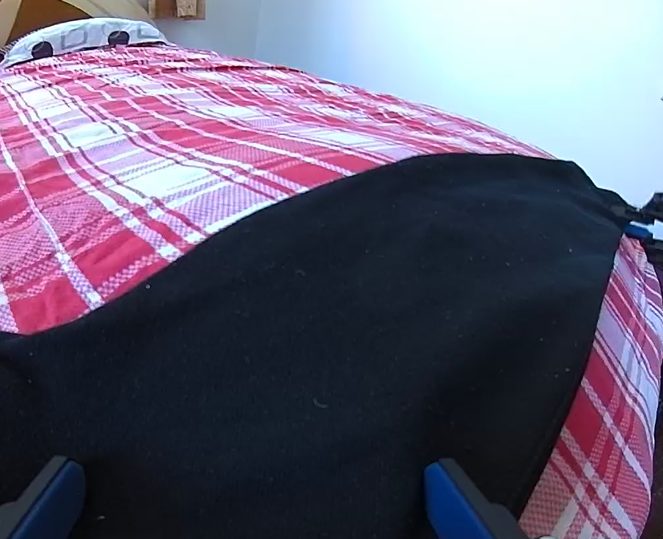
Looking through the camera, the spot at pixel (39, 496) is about 6 centimetres away.
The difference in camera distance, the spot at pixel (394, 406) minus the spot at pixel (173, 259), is -5 centimetres.
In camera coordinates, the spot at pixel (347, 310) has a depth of 15 centimetres.
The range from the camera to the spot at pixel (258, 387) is 12 centimetres.
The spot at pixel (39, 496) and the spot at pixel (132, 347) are 6 centimetres apart.
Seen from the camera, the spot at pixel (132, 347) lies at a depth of 12 centimetres.
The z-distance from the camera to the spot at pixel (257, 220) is 18 centimetres.
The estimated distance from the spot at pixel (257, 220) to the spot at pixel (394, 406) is 10 centimetres.
